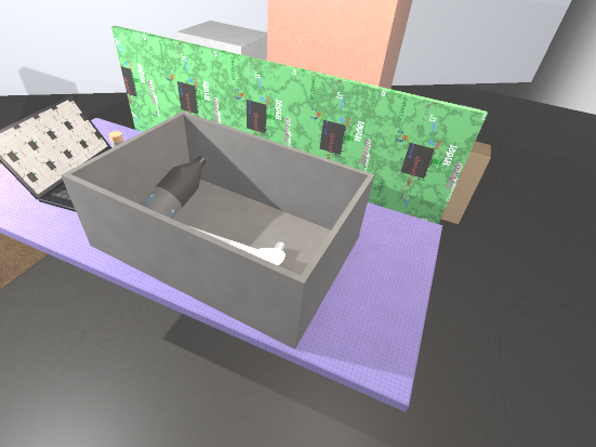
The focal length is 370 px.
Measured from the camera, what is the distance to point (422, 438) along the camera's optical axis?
1.484m

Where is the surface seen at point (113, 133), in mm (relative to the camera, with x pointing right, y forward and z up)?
(-472, 939, 229)

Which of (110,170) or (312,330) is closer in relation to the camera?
(312,330)

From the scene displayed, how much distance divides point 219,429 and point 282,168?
1.097 m

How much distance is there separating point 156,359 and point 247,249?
1018mm

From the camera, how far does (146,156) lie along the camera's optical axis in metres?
1.004

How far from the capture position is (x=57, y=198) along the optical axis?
106.7 centimetres

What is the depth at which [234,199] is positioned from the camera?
114.0 cm

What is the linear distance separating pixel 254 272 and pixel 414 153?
79.2 centimetres

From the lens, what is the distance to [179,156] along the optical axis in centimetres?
112.5

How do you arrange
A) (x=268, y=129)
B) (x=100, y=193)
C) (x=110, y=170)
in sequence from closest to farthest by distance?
(x=100, y=193), (x=110, y=170), (x=268, y=129)

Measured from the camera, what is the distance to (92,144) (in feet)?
4.043

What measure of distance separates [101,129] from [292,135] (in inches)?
28.79

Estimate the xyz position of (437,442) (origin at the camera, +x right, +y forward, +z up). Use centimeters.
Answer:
(56.5, 147.9, -88.6)

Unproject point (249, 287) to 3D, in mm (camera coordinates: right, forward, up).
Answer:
(-96, 722, -126)

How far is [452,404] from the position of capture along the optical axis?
159.8 centimetres

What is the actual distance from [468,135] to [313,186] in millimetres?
528

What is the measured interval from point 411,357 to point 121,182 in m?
0.826

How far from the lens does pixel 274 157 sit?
3.316 ft

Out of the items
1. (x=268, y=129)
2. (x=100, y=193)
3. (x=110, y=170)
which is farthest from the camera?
(x=268, y=129)

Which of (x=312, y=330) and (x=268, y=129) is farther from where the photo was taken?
(x=268, y=129)

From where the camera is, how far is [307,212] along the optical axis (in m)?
1.072
